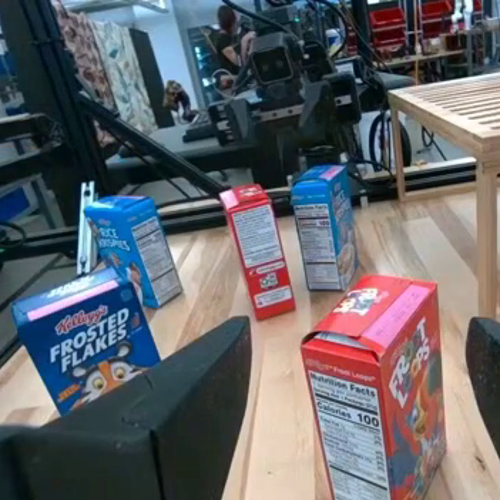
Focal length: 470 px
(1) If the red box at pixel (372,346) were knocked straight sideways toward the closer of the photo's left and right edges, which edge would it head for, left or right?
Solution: right
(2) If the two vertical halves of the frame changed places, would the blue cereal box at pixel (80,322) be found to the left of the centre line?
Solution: no
